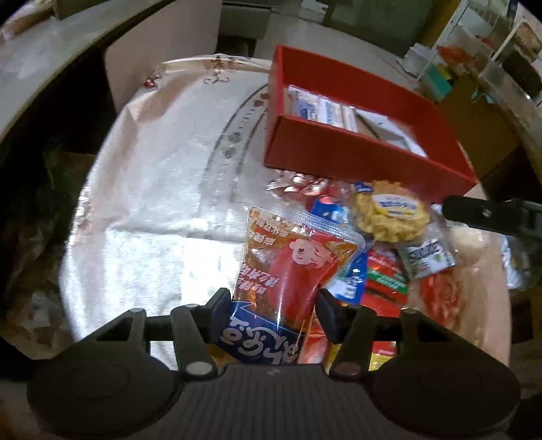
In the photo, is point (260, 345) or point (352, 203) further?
point (352, 203)

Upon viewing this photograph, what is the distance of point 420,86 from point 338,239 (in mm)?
1497

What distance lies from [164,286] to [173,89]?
0.24 metres

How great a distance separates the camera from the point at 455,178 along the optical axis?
24.6 cm

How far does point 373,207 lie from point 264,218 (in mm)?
105

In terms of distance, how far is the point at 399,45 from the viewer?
1305 mm

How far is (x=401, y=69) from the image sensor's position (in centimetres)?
123.3

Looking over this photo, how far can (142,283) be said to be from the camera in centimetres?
18.5

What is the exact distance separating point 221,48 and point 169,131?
86.9cm

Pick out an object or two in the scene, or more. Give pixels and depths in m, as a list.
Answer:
- shiny patterned cloth (162, 189): 0.220 m
- red box (356, 158): 0.237 m
- round yellow cookie pack (389, 211): 0.212 m

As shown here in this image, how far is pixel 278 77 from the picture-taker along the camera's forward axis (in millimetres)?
226

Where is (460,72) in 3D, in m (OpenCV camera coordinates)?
(0.857, -0.746, 0.720)

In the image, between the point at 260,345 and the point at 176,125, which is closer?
the point at 260,345

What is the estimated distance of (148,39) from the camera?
0.743ft

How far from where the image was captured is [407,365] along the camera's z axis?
0.06m

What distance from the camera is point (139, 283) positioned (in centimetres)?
18.4

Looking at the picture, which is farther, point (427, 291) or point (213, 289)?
point (427, 291)

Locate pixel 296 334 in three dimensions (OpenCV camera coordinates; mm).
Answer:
(13, 56, 134)
